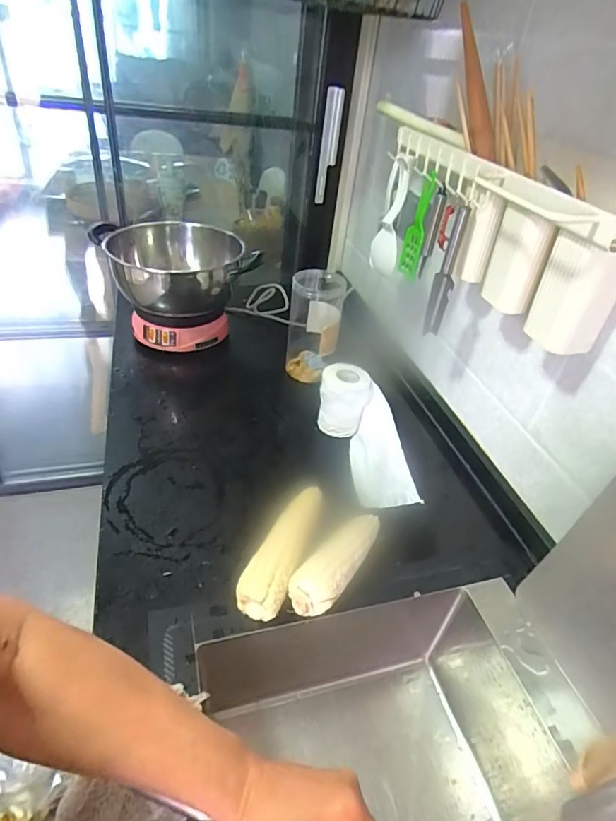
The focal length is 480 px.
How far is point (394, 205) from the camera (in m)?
0.793
